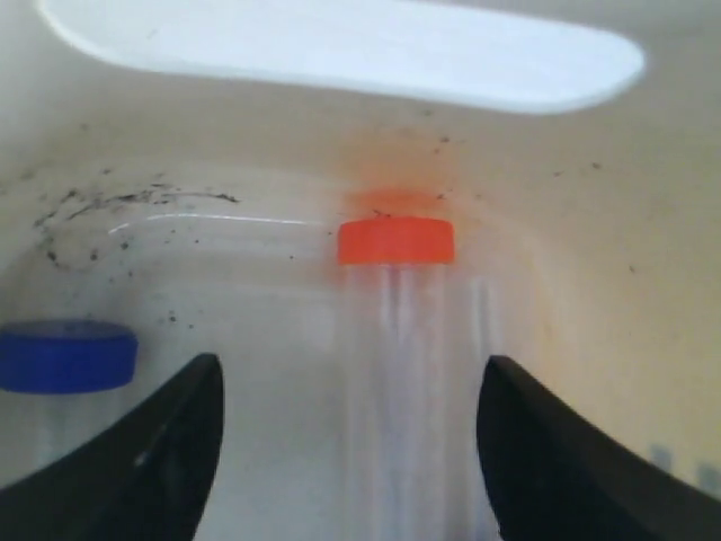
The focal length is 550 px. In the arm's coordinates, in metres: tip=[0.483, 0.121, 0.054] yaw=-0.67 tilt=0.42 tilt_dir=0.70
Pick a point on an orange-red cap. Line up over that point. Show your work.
Orange-red cap: pixel (397, 241)
Going straight down, the gripper lands at: (340, 362)
Gap right in the picture ~ 0.012 m
Gap up in the picture ~ 0.035 m
Picture right, in the arm's axes = (cos(yaw), sin(yaw)) = (cos(-0.67), sin(-0.67)) = (0.784, -0.621)
Picture up, in the arm's axes = (-sin(yaw), cos(yaw)) = (0.621, 0.784)
Move = gap right * picture right + gap up * picture up = 0.012 * (0.784, -0.621) + 0.035 * (0.621, 0.784) = (0.031, 0.020) m
Goal = tip + move = (0.483, 0.121) + (0.031, 0.020) = (0.514, 0.141) m
Length of the move = sqrt(0.031**2 + 0.020**2) = 0.037 m
Lined up before the move (within 0.02 m)? 0.037 >= 0.02, so no
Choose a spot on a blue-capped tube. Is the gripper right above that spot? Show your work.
Blue-capped tube: pixel (68, 356)
Going straight down, the gripper lands at: (340, 362)
Gap right in the picture ~ -0.067 m
Gap up in the picture ~ 0.006 m
Picture right, in the arm's axes = (cos(yaw), sin(yaw)) = (cos(-0.67), sin(-0.67)) = (0.784, -0.621)
Picture up, in the arm's axes = (-sin(yaw), cos(yaw)) = (0.621, 0.784)
Move = gap right * picture right + gap up * picture up = -0.067 * (0.784, -0.621) + 0.006 * (0.621, 0.784) = (-0.049, 0.046) m
Goal = tip + move = (0.483, 0.121) + (-0.049, 0.046) = (0.434, 0.167) m
Length of the move = sqrt((-0.049)**2 + 0.046**2) = 0.067 m
Lined up (within 0.02 m)? 0.067 >= 0.02, so no
